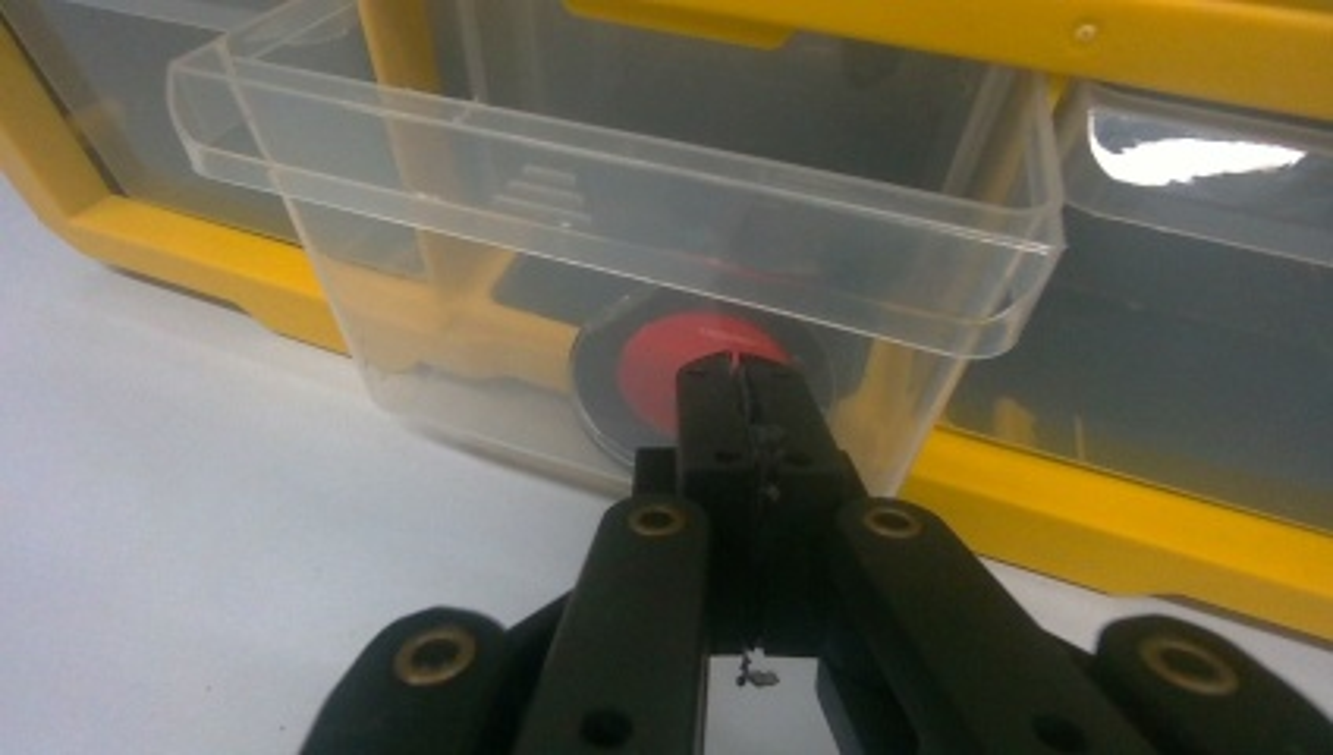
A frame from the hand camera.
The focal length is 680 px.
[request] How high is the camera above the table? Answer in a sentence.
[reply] The camera is at 14.9 centimetres.
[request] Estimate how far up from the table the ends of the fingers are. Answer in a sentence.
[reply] The tips are 6.0 centimetres up.
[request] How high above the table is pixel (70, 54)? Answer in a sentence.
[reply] Its height is 7.0 centimetres.
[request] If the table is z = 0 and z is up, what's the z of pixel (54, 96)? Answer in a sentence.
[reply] It's 5.6 centimetres up.
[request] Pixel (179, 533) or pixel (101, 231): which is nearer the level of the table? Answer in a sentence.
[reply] It's pixel (179, 533).
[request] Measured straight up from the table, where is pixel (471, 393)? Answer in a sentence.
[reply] It's 2.3 centimetres up.
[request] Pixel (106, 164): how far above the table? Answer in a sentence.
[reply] It's 3.7 centimetres up.
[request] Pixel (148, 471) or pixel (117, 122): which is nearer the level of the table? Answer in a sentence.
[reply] Pixel (148, 471) is lower.
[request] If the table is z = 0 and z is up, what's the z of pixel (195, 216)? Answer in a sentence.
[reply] Its height is 2.6 centimetres.
